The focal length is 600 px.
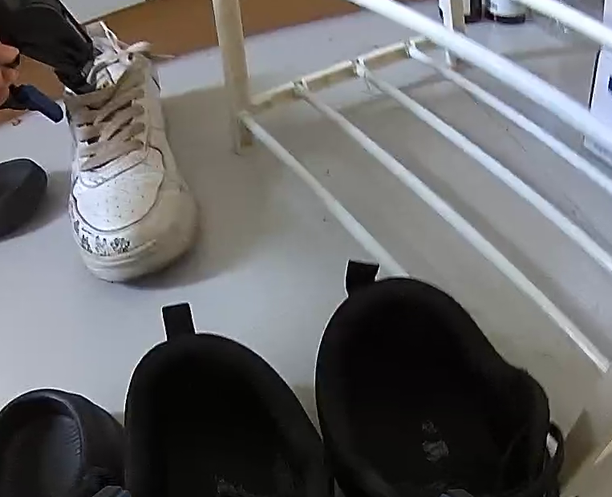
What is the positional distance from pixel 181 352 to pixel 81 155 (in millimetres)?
272

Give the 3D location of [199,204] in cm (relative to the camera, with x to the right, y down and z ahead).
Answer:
(-9.1, -4.0, 50.9)

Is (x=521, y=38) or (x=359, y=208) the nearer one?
(x=359, y=208)

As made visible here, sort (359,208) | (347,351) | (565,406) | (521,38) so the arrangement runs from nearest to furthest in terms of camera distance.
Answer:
(347,351) → (565,406) → (359,208) → (521,38)

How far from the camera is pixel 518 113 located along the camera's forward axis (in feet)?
1.745

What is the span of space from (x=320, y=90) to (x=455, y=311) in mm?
375

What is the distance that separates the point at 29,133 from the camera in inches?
26.05

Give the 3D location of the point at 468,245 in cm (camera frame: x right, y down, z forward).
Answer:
(11.7, -0.4, 42.5)

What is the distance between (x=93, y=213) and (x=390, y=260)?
0.750ft

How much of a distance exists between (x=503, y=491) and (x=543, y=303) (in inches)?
6.46

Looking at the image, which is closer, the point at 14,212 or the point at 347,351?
the point at 347,351

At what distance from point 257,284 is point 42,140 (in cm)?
37.2

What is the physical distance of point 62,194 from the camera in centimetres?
55.6

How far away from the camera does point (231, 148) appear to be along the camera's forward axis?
1.834ft

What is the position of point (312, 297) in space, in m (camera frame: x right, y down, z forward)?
(0.004, 0.035, 0.423)

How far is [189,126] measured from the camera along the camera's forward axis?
0.600 metres

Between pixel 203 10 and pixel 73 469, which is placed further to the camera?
pixel 203 10

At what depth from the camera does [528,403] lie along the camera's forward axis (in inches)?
8.99

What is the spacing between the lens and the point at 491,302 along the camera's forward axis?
0.388 m

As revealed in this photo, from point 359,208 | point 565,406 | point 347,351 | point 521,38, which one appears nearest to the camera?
point 347,351

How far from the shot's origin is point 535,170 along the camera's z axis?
0.473m

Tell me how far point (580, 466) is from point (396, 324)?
0.114 meters

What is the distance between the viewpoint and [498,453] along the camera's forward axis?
0.278m
